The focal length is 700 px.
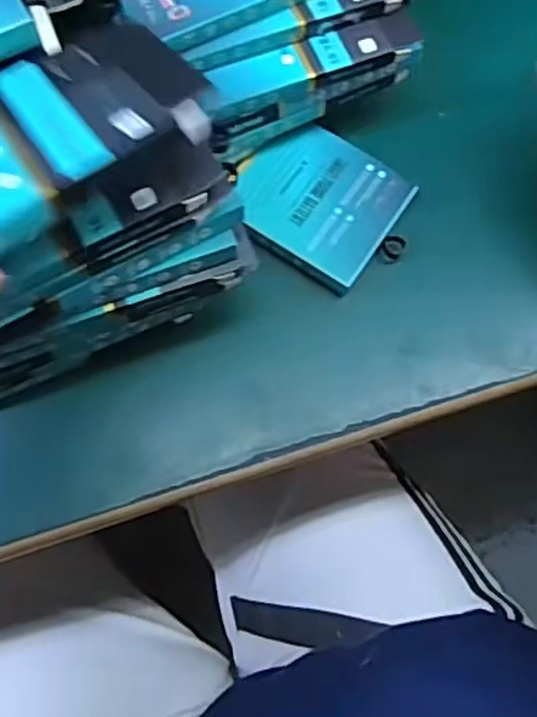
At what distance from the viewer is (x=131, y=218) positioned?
255mm

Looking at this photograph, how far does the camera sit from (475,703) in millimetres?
276

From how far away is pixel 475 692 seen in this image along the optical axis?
282 millimetres

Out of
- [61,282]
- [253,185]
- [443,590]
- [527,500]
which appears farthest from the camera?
[527,500]

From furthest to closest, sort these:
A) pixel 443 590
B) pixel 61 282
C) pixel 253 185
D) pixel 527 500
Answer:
pixel 527 500 → pixel 443 590 → pixel 253 185 → pixel 61 282

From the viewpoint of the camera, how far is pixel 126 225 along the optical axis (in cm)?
25.4

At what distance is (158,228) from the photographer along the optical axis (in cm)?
26.6

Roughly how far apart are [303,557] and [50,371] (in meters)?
0.25

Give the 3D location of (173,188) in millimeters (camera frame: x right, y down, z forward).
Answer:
(-35, -65, 258)

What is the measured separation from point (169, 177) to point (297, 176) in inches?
5.50

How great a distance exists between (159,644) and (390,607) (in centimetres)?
18.8

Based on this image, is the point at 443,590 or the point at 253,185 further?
the point at 443,590

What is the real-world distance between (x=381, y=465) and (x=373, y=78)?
0.29m

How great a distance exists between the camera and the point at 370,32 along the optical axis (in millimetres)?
341

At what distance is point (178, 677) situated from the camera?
571 mm

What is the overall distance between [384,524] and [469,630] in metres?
0.18

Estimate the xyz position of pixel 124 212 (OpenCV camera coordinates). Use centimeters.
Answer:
(-5.3, -5.5, 25.5)

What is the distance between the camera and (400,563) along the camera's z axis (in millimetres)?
508

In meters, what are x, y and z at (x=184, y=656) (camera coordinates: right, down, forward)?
(-0.064, 0.223, 0.580)

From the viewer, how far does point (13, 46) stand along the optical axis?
26.8cm

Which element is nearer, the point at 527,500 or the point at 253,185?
the point at 253,185

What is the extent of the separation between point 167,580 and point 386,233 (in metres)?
0.38
